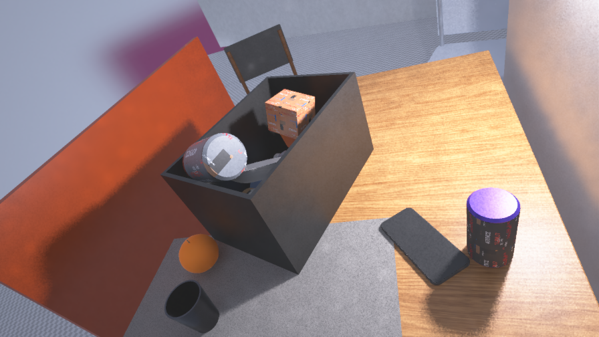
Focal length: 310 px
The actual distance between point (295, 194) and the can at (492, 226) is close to 0.306 m.
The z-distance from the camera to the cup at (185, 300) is 0.589 m.
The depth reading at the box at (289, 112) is 0.655 m.
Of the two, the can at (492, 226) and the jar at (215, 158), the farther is the jar.
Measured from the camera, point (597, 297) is 0.530 m away.
